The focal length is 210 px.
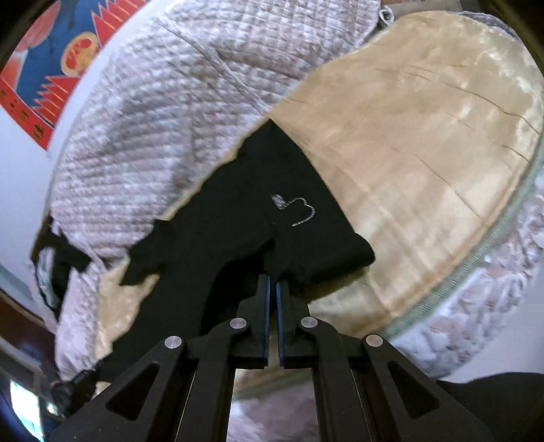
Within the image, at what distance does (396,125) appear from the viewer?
0.561 ft

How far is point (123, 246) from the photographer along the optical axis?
59.0cm

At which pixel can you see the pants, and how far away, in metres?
[258,231], 0.215 metres

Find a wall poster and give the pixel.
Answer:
(51, 68)

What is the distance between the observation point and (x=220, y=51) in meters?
0.35

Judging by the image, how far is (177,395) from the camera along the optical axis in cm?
4.8

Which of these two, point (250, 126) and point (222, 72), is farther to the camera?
point (250, 126)

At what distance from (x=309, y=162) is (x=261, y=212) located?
78 millimetres

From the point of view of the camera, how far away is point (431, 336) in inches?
3.41

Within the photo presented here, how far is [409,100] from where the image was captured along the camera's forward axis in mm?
173

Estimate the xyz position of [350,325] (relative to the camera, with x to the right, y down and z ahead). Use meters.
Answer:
(0.055, 0.067, 0.126)

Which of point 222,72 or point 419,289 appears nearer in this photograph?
point 419,289

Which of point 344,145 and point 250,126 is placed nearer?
point 344,145

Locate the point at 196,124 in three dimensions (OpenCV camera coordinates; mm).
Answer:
(-187, -259, 456)

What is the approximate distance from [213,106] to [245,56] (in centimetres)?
15.4

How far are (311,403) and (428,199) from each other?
6.95 inches

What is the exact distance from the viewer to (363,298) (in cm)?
13.0

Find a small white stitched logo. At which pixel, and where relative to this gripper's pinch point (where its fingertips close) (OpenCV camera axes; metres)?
(296, 211), offset (0.023, -0.052, 0.063)

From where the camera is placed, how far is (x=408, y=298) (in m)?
0.11

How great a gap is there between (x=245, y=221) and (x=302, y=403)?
198mm
